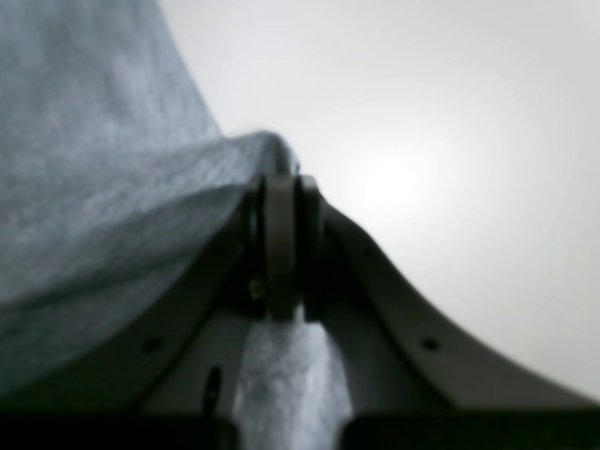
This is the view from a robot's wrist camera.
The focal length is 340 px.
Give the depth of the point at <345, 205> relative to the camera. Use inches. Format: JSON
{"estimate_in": 6.3}

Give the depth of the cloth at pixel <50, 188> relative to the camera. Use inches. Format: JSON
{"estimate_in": 4.6}

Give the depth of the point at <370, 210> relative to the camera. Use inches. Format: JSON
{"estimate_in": 6.5}

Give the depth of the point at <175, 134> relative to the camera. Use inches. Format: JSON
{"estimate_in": 5.1}

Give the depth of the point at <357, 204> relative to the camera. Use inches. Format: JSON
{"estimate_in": 6.4}

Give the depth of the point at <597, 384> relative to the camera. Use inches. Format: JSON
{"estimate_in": 8.7}

